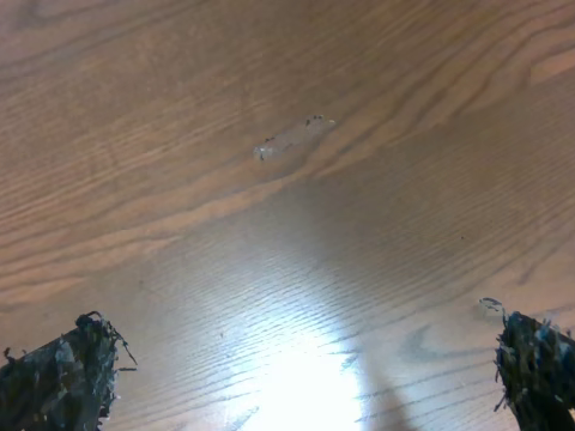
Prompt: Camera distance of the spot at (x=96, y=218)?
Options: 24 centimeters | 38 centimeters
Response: 38 centimeters

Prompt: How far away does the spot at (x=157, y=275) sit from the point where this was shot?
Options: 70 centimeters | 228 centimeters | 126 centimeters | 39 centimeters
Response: 39 centimeters

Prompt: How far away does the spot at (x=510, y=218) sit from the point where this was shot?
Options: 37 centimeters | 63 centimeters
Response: 37 centimeters

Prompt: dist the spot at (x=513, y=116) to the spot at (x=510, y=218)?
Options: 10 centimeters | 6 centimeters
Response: 10 centimeters

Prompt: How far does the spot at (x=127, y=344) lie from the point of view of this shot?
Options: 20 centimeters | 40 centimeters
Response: 40 centimeters

